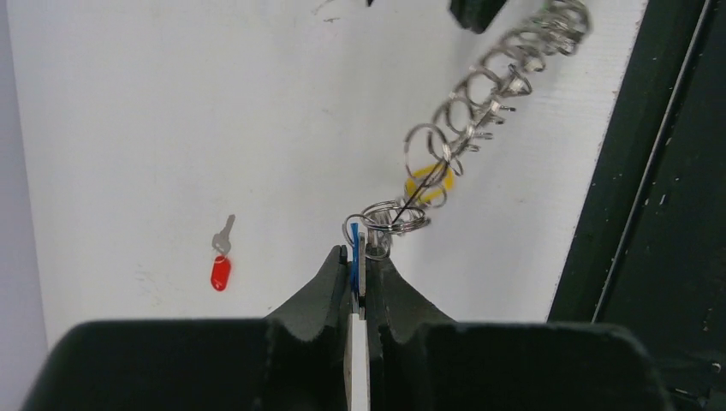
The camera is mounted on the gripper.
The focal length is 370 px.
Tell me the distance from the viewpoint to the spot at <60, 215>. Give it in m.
Depth: 0.531 m.
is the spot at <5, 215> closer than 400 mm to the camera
No.
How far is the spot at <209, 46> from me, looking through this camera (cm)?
Its depth is about 37.4 cm.
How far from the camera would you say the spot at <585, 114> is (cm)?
Depth: 27.0 cm.
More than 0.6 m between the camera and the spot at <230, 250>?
No.
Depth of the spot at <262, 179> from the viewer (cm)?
The spot at <262, 179> sits about 38.6 cm away.
